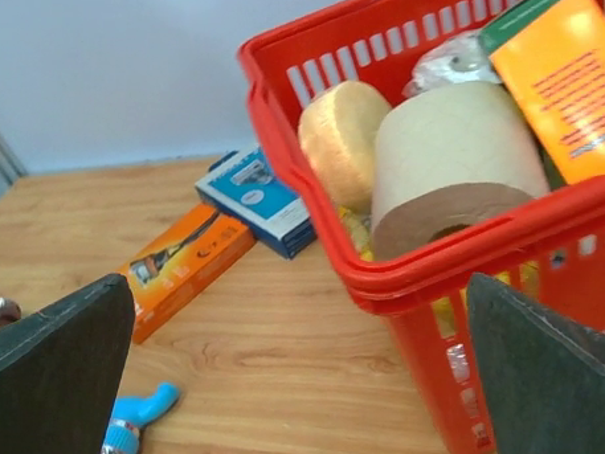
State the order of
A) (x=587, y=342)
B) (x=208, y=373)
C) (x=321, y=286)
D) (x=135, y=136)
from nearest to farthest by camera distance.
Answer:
(x=587, y=342), (x=208, y=373), (x=321, y=286), (x=135, y=136)

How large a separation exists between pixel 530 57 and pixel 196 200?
50.5 cm

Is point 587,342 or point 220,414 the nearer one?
point 587,342

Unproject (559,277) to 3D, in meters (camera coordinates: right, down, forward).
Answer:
(0.120, 0.023, 0.265)

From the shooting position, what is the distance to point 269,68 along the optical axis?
47.7 centimetres

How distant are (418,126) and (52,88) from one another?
2.257ft

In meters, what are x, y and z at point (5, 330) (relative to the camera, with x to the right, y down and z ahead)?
(-0.053, 0.018, 0.101)

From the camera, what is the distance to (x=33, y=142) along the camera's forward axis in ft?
3.137

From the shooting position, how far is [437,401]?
332mm

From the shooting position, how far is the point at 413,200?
0.336 metres

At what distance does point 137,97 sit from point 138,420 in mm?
508

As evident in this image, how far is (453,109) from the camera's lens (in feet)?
1.221

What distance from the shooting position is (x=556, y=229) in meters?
0.235

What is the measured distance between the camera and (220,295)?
60.9 cm

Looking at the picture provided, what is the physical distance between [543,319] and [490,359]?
0.023 metres

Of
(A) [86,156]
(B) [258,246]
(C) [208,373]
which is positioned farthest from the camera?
(A) [86,156]

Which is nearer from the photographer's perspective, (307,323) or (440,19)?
(440,19)

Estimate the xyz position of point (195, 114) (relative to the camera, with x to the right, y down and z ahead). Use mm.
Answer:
(-157, -165, 831)

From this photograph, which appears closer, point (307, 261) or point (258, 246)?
point (307, 261)

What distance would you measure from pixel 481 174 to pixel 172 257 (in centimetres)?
41.2

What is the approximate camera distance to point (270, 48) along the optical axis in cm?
46.8

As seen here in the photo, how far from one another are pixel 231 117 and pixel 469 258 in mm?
634

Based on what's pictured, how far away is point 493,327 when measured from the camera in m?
0.123
